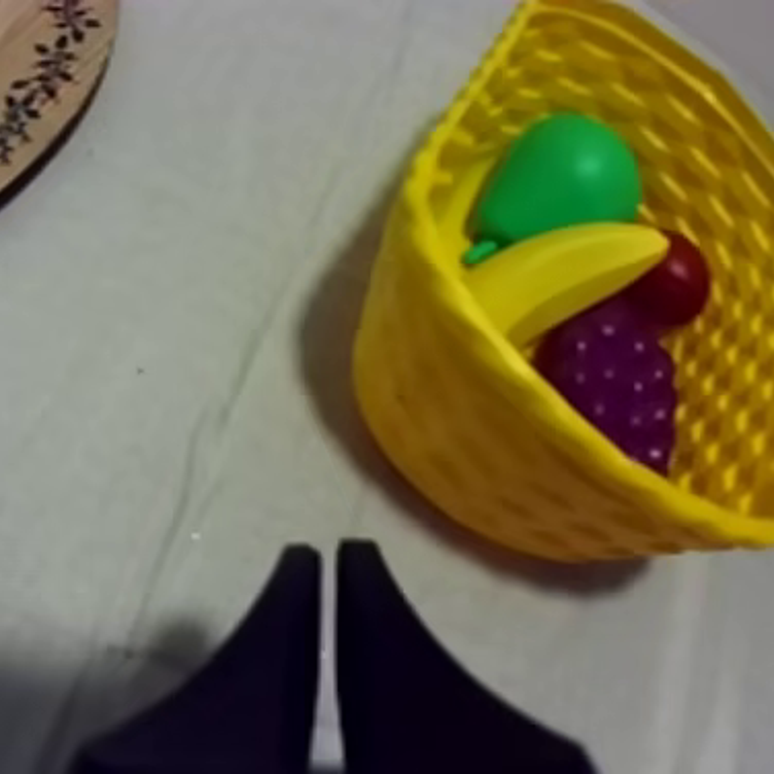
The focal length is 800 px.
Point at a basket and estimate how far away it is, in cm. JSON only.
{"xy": [470, 402], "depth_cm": 22.1}
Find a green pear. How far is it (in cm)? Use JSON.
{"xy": [565, 173], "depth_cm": 31.5}
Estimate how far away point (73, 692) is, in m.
0.220
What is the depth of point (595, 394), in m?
0.290
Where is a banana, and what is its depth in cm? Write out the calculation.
Pixel: (567, 278)
Edges: (540, 237), (587, 307)
Size in the image = √((587 - 540)² + (307 - 237)²) = 84 px
Physical size ≈ 3.2 cm
Distance = focal length × physical size / size in the image = 800 × 3.2 / 84 = 30.5 cm
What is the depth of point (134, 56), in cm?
32.5
